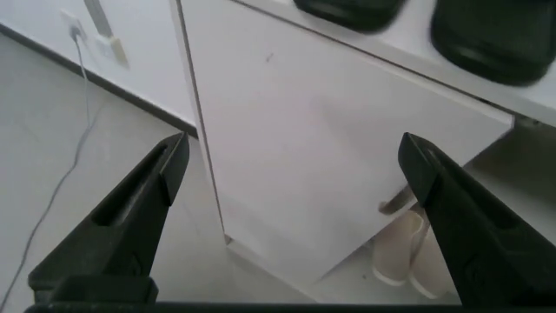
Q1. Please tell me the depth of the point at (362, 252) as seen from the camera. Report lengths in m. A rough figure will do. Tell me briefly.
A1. 0.79 meters, roughly.

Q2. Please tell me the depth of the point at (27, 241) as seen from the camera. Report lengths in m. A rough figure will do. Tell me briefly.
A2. 0.89 meters, roughly.

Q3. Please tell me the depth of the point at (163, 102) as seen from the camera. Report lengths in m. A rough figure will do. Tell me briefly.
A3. 1.02 meters, roughly.

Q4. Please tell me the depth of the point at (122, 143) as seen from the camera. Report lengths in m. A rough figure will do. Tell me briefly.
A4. 1.07 meters, roughly.

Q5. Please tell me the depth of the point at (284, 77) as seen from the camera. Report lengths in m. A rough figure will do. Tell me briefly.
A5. 0.24 meters, roughly.

